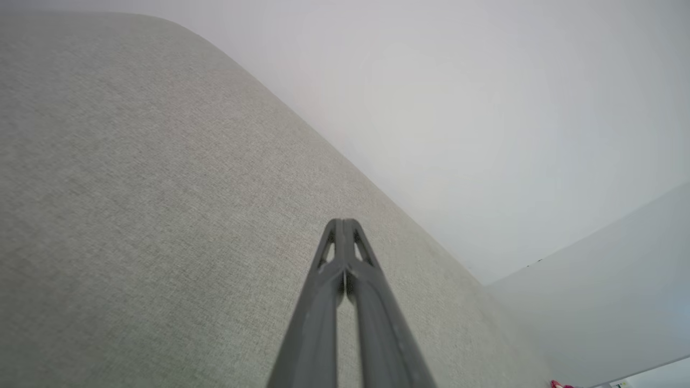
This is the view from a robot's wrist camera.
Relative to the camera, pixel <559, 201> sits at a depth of 66.9 centimetres.
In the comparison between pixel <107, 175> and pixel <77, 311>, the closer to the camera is pixel <77, 311>.
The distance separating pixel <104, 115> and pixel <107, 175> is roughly 6.4 centimetres.
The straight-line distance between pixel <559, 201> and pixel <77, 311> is 88.1 centimetres.
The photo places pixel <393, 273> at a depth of 32.1 centimetres.
